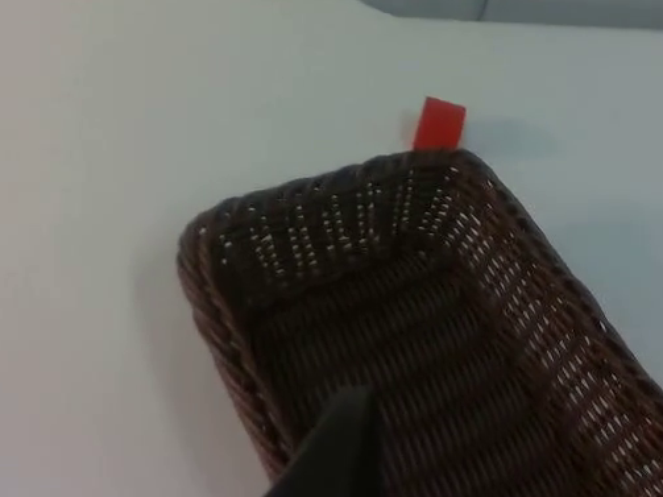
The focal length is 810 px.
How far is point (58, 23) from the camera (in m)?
0.567
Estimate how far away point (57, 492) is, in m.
0.376
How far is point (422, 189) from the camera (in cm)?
48.3
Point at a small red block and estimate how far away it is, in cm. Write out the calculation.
Pixel: (443, 117)
Edges: (420, 122), (460, 133)
Span in the image = √((460 - 420)² + (133 - 122)²) = 41 px
True span ≈ 2.9 cm
Depth = focal length · true span / span in the image = 810 · 2.9 / 41 = 57.3 cm
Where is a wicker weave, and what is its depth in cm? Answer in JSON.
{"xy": [396, 274], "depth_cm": 48.8}
